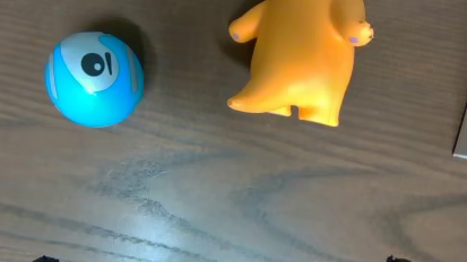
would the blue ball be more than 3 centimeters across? Yes
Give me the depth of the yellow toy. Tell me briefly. Around 21 centimeters.
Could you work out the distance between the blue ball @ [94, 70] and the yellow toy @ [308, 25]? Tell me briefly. Estimated: 12 centimeters.
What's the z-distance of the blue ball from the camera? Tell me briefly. Maybe 20 centimeters.
